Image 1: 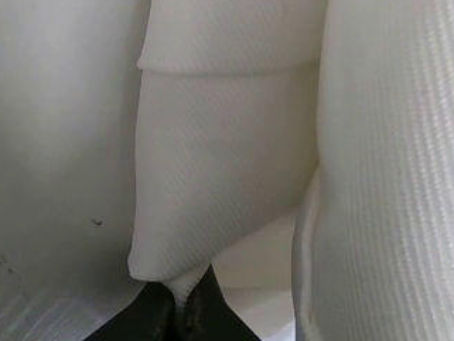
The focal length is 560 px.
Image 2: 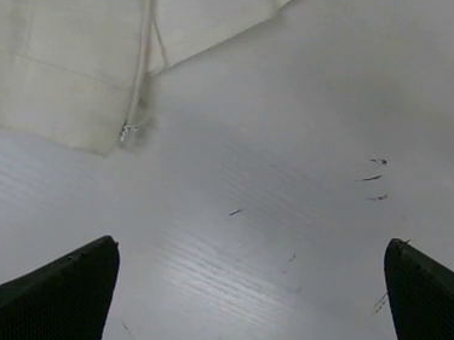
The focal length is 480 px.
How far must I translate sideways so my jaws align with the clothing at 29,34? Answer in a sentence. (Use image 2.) Measured sideways from the fingers, the position of the clothing at 29,34 is 103 millimeters to the left.
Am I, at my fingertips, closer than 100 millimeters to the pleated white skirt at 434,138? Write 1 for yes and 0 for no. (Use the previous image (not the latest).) 1
